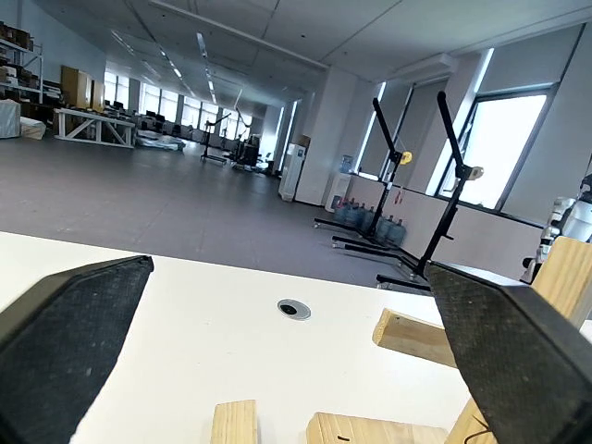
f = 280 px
Give me the range from the camera to pixel column 283, row 395. Measure in centimetres.
29 cm.
What's the range from the camera to pixel column 303, row 384? Measure in centimetres.
32 cm.
how far is it pixel column 283, row 395 to pixel column 428, row 350
Measure in centimetres.
17 cm.
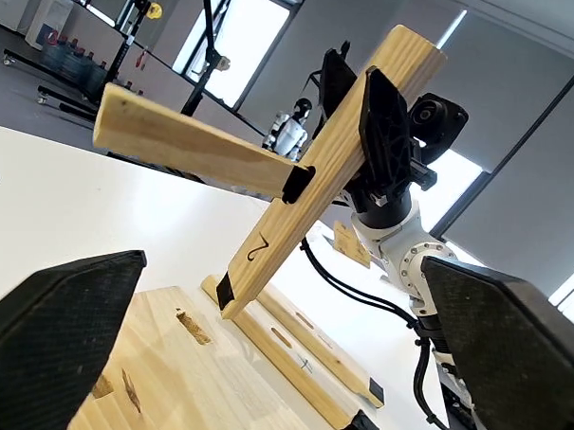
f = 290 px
Give me the range from the camera to pixel column 370, row 242. Measure in centimetres.
31 cm.
What's the range from the camera to pixel column 416, row 78? Measure in centimetres.
19 cm.
how far is it pixel column 555, row 361 to pixel column 434, row 269
Measure in centimetres.
4 cm.
